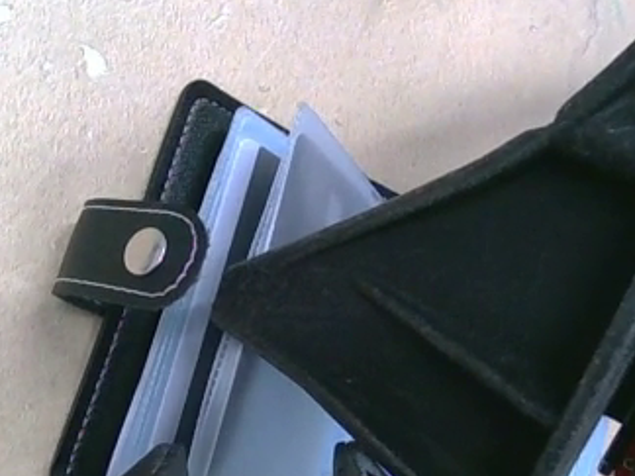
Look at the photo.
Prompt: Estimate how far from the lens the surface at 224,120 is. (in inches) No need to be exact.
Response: About 8 inches.

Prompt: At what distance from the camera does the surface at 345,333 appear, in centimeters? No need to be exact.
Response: It's roughly 14 centimeters from the lens.

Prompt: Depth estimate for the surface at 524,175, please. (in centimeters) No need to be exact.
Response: Close to 12 centimeters.

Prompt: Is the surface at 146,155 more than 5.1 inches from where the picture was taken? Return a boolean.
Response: True

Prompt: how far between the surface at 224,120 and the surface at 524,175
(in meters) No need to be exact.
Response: My estimate is 0.09 meters.

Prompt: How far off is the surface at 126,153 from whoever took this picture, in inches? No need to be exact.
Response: Looks like 7 inches.

